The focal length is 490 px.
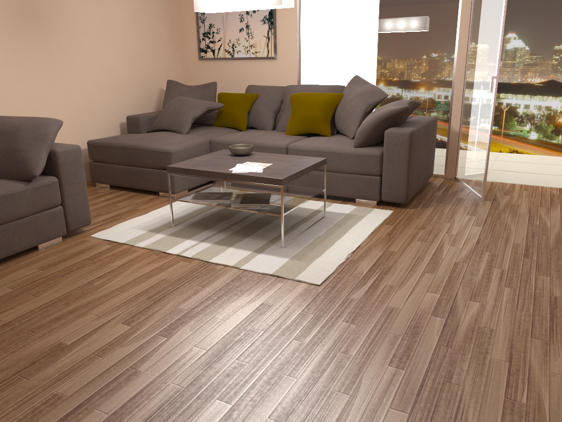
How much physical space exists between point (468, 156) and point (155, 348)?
4.16 m

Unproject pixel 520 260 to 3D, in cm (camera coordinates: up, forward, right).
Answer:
(-35, 352, 173)

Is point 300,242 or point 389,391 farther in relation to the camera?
point 300,242

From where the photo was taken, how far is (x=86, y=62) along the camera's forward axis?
5.70 meters

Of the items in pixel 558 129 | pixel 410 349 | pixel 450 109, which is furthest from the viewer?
pixel 558 129

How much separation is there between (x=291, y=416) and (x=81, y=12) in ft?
17.2

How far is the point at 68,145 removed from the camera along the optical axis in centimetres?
399

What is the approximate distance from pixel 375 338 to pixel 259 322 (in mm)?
647

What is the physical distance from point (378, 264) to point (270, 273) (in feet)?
2.58

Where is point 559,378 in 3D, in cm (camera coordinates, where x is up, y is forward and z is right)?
(-77, 224, 128)

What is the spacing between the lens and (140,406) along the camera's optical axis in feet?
6.88

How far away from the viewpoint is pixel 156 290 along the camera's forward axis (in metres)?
3.14

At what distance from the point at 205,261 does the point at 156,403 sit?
1.53 m

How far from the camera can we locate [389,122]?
469 centimetres

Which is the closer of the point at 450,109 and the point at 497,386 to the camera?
the point at 497,386

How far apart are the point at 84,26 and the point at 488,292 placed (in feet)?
16.8

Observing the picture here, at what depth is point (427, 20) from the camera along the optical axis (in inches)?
217

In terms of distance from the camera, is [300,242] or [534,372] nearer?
[534,372]

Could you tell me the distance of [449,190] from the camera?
5.33 meters

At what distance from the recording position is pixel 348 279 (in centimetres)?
326

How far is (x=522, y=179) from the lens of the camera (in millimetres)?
5748

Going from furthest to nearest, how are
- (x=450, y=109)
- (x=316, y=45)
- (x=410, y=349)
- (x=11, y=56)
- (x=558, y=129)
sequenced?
(x=558, y=129) > (x=316, y=45) > (x=450, y=109) > (x=11, y=56) > (x=410, y=349)

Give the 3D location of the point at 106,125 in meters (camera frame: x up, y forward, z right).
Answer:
(1.07, 6.08, -2.18)
